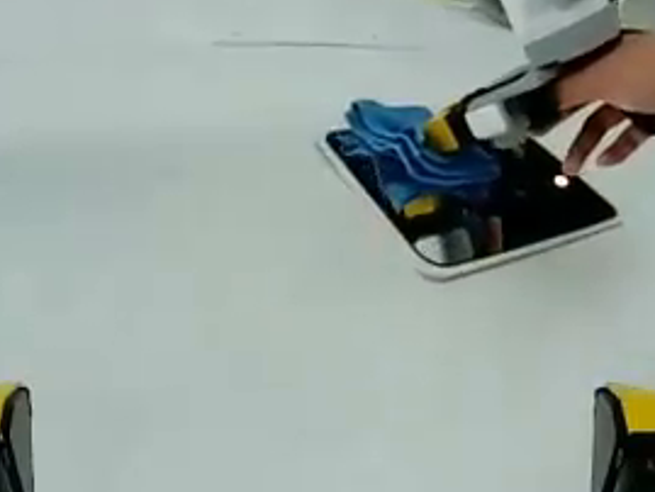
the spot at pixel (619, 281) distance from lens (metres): 0.35
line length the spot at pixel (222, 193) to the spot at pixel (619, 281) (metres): 0.30
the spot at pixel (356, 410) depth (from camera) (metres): 0.24
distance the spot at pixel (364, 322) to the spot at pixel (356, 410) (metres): 0.06
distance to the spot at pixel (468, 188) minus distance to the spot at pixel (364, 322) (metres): 0.11
